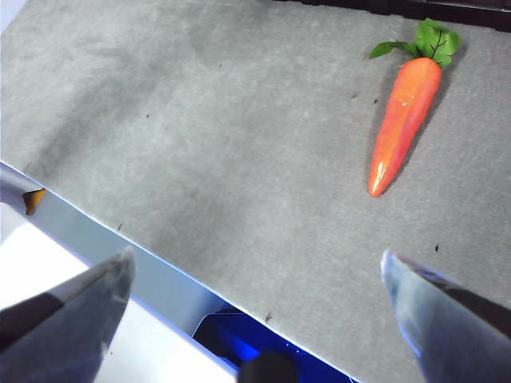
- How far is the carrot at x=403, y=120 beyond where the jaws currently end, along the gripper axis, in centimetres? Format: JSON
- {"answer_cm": 22.1}
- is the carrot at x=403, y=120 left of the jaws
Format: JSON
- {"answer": false}
